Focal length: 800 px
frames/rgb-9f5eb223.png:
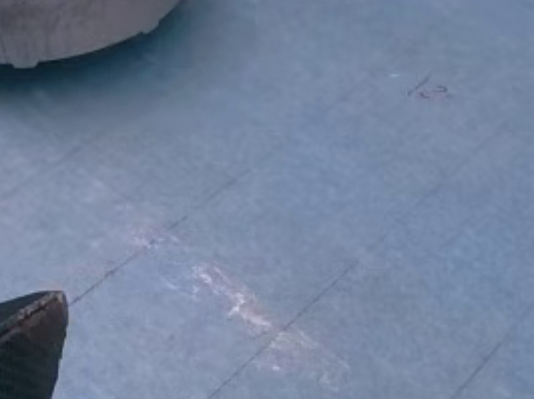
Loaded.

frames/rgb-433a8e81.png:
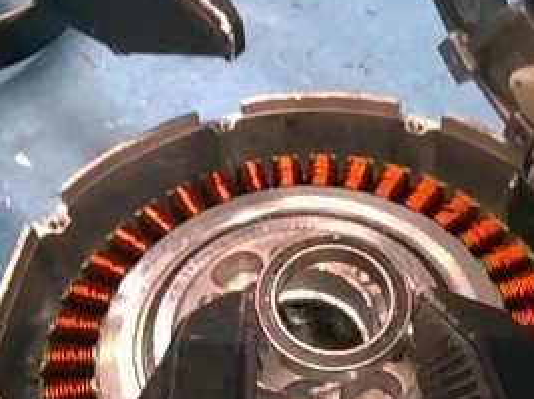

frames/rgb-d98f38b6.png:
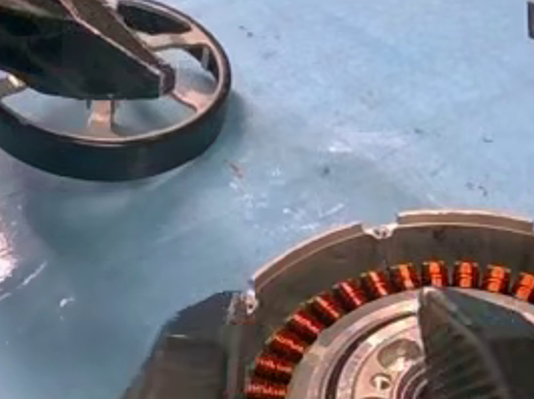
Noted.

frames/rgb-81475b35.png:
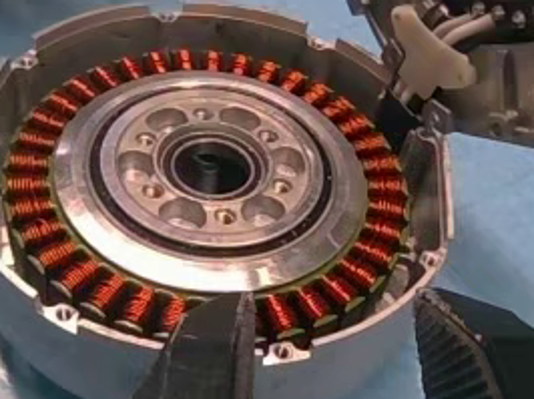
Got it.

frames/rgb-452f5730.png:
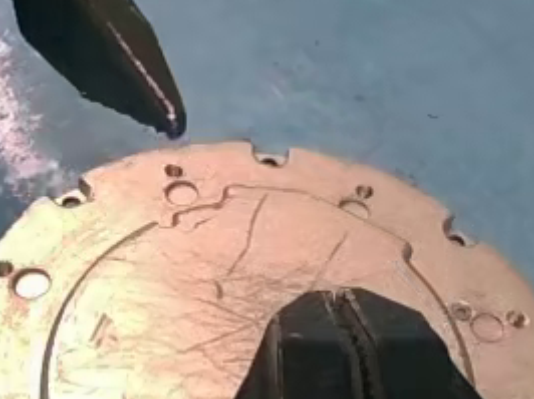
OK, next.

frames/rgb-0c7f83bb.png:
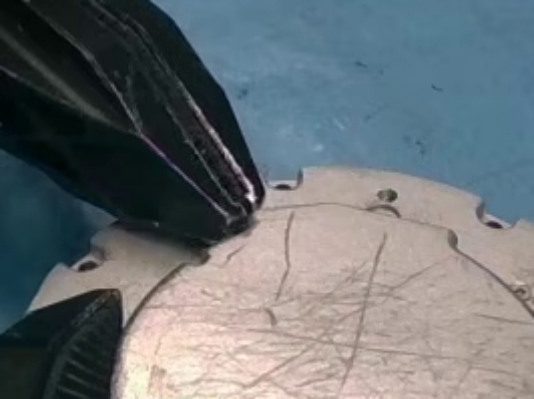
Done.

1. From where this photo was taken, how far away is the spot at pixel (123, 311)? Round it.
about 10 centimeters
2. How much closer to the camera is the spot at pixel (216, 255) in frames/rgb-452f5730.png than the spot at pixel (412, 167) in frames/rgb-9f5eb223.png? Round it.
10 centimeters
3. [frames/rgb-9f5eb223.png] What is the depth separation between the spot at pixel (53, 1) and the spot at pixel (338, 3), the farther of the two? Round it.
about 5 centimeters
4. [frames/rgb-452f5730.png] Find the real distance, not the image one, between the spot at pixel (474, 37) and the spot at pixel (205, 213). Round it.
about 18 centimeters
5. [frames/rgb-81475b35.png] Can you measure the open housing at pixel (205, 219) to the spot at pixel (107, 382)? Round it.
about 4 centimeters
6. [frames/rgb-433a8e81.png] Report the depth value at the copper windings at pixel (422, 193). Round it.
about 14 centimeters
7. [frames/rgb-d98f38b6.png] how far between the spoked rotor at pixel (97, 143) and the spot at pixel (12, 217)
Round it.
about 4 centimeters
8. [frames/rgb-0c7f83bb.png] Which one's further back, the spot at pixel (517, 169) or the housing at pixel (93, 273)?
the spot at pixel (517, 169)
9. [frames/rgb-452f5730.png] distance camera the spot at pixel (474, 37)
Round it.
about 27 centimeters
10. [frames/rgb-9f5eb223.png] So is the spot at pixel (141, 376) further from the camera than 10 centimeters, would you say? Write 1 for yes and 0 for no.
1
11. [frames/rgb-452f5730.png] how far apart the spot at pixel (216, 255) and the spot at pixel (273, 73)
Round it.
about 16 centimeters
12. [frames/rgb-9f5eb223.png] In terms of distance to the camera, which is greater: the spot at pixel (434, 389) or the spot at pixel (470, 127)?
the spot at pixel (470, 127)
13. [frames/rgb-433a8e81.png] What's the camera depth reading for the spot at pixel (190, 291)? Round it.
about 13 centimeters
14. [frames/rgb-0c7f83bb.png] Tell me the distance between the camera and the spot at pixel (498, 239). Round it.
about 12 centimeters
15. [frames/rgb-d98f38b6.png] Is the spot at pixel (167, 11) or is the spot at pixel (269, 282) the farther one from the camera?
the spot at pixel (167, 11)
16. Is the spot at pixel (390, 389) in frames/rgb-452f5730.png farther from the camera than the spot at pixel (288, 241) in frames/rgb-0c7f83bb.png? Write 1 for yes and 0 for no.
0
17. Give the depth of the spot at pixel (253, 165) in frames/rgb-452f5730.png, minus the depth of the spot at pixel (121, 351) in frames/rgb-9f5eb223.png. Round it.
-4 centimeters
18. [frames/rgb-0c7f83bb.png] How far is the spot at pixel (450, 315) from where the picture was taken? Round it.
about 10 centimeters
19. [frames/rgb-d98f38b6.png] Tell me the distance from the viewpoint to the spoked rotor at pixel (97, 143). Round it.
about 24 centimeters
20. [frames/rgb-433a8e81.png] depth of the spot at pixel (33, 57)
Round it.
about 22 centimeters
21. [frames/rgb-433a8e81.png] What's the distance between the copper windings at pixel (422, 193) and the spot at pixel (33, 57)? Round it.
about 13 centimeters
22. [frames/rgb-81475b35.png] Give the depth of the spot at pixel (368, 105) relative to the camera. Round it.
about 18 centimeters
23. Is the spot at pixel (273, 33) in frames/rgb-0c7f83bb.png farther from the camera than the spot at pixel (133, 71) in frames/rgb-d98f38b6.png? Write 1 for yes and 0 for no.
1
